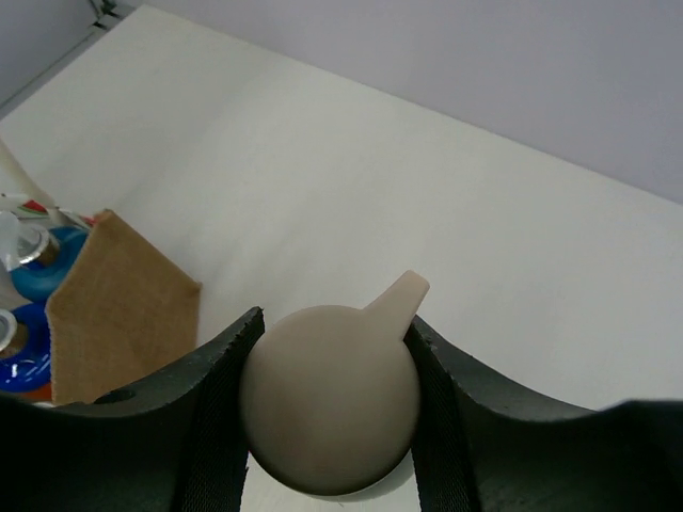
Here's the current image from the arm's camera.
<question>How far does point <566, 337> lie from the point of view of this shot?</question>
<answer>~385 mm.</answer>
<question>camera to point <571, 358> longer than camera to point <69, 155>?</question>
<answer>No.</answer>
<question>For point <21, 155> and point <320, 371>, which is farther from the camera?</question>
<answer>Point <21, 155>.</answer>
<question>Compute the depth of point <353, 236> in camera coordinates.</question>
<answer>~440 mm.</answer>
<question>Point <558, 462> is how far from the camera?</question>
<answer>~49 mm.</answer>
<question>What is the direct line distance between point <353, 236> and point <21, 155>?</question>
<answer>~421 mm.</answer>
